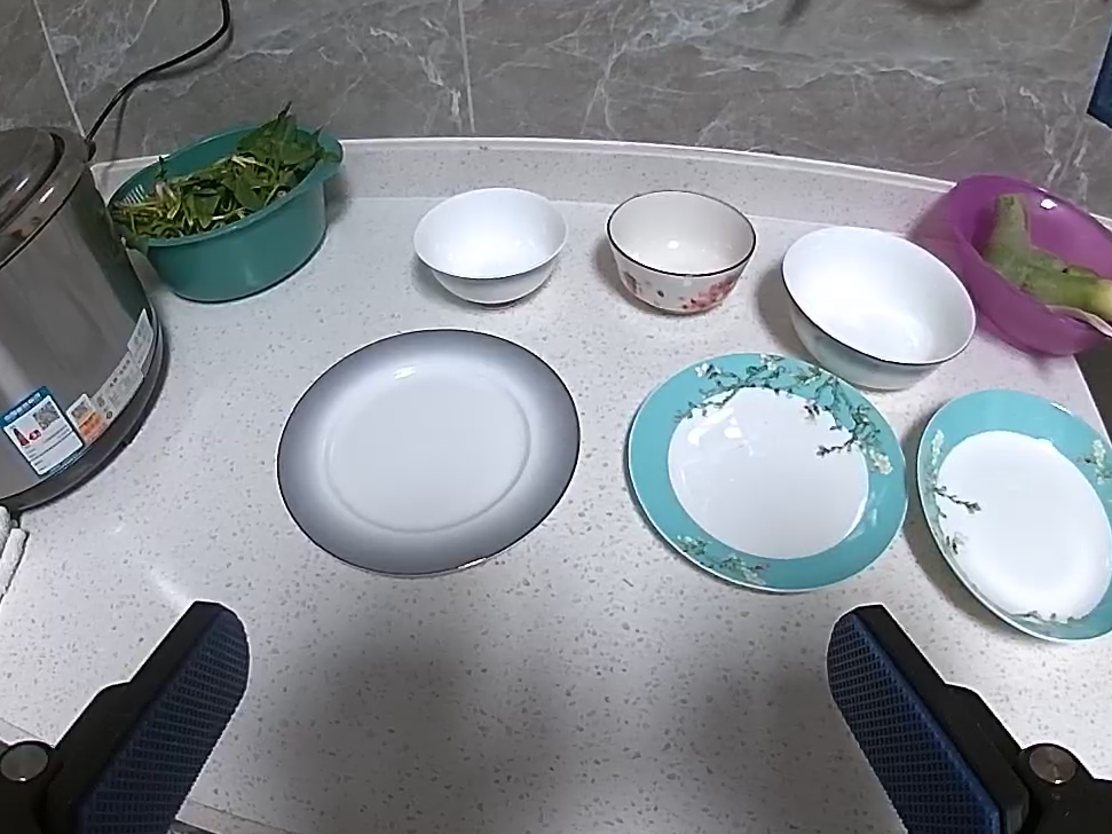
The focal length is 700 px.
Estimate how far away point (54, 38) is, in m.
0.521
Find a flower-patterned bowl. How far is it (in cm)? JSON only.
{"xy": [681, 250], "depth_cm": 53.5}
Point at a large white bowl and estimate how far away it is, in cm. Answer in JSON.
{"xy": [880, 321], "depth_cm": 50.7}
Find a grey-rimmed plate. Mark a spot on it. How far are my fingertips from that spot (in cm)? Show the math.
Where the fingertips would meet: at (533, 596), depth ≈ 13.1 cm
Grey-rimmed plate: at (430, 453), depth ≈ 44.1 cm
Ahead = object depth − fingertip depth = 44.1 − 13.1 = 31.0 cm
Right of the fingertips ≈ -6.6 cm
Down from the fingertips ≈ -1.0 cm
Total distance = √(ahead² + right² + down²) = √(31.0² + (-6.6)² + (-1.0)²) = 31.7 cm
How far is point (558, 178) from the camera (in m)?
0.609
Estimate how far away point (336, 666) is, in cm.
35.3
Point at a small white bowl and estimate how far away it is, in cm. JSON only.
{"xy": [490, 244], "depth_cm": 54.7}
